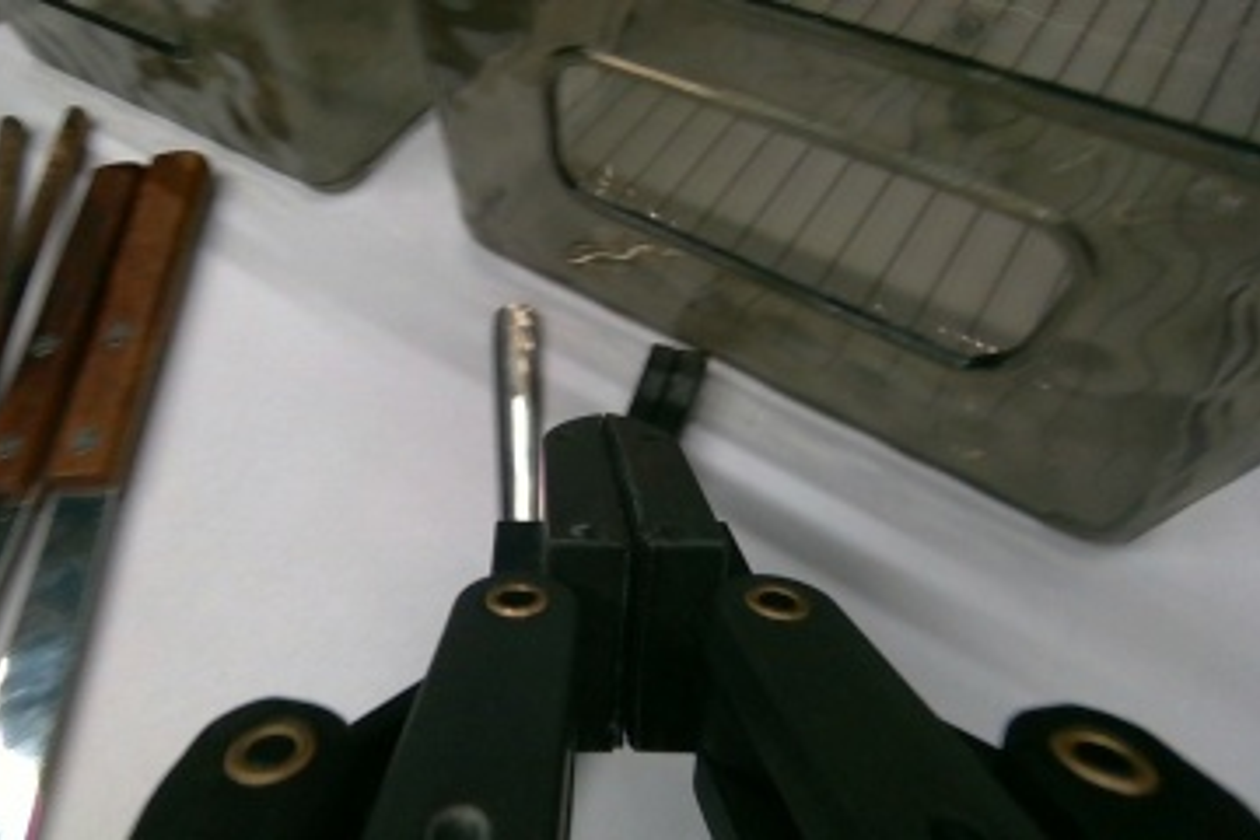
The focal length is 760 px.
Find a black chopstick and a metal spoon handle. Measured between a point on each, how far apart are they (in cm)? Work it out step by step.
Black chopstick: pixel (670, 379), depth ≈ 15.4 cm
Metal spoon handle: pixel (516, 411), depth ≈ 16.1 cm
Gap in the image plane ≈ 3.2 cm
Depth gap = 16.1 − 15.4 = 0.7 cm
Distance = √(gap in the image plane² + depth gap²) = √(3.2² + 0.7²) = 3.3 cm
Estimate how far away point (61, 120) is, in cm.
23.5
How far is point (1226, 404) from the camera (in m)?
0.098
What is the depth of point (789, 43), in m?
0.095
